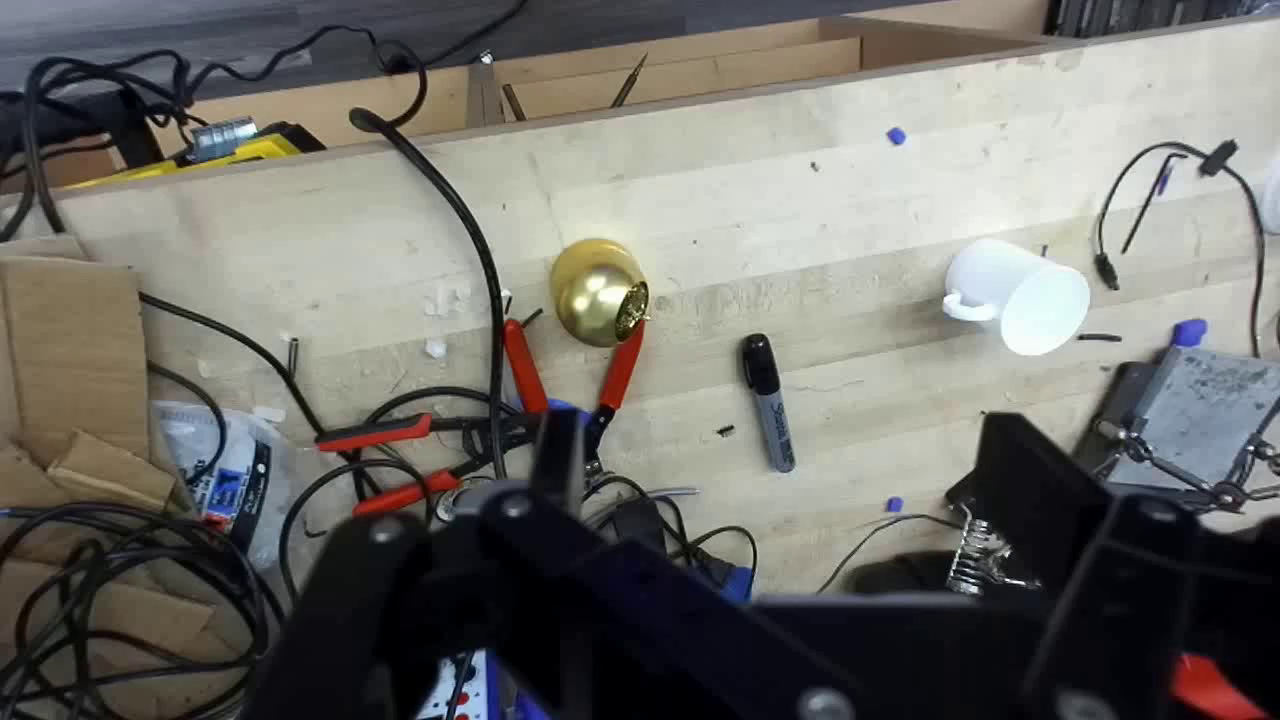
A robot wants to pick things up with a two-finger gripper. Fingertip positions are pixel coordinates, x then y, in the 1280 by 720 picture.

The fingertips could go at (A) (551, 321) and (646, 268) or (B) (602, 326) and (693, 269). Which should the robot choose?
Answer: A

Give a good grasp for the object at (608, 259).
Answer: [[546, 307], [654, 286]]

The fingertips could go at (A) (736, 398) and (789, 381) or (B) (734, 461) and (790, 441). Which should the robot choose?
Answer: A

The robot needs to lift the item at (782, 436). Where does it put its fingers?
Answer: [[745, 410], [789, 395]]

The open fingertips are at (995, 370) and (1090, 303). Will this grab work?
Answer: No

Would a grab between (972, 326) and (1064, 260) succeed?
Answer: Yes

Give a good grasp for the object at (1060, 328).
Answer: [[986, 345], [1053, 246]]

